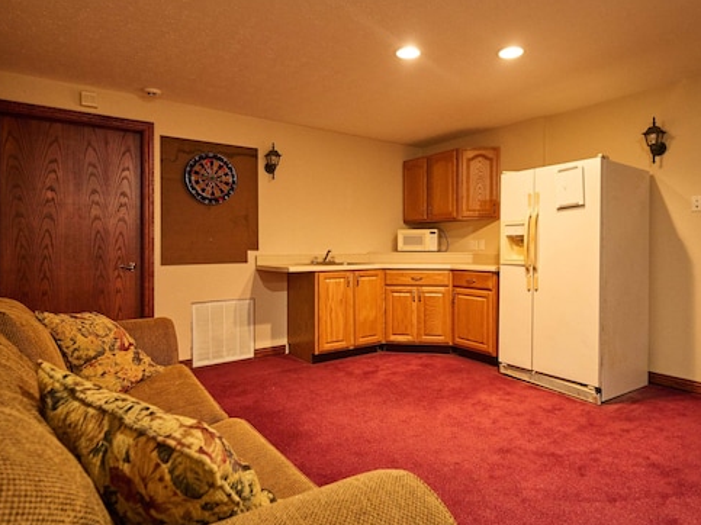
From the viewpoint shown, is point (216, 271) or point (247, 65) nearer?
point (247, 65)

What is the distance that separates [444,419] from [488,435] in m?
0.31

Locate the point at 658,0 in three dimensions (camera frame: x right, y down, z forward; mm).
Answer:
(1516, -1290, 2064)

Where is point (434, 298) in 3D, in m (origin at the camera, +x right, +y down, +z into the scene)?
(0.82, 0.34, 4.29)

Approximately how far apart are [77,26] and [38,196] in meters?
1.45

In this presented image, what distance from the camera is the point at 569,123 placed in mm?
3816

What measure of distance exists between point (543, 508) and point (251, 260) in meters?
3.20

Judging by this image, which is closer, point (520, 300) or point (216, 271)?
point (520, 300)

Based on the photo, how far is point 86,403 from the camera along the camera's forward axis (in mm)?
875

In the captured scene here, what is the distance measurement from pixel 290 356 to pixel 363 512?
3715 mm

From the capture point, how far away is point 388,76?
10.3 ft

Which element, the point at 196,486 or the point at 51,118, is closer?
the point at 196,486

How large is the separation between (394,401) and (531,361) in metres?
1.14

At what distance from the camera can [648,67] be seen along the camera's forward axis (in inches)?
112

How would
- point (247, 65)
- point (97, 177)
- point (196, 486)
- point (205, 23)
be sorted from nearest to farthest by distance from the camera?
point (196, 486) → point (205, 23) → point (247, 65) → point (97, 177)

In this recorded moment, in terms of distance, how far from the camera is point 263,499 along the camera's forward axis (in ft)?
2.72

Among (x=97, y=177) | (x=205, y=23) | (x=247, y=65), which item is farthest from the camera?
(x=97, y=177)

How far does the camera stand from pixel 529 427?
2573 mm

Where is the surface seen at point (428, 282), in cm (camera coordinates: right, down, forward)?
(77, 19, 431)

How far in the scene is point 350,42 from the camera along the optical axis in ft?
8.64

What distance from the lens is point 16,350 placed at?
128 centimetres

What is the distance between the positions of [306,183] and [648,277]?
3153 millimetres

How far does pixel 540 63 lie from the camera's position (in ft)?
9.29
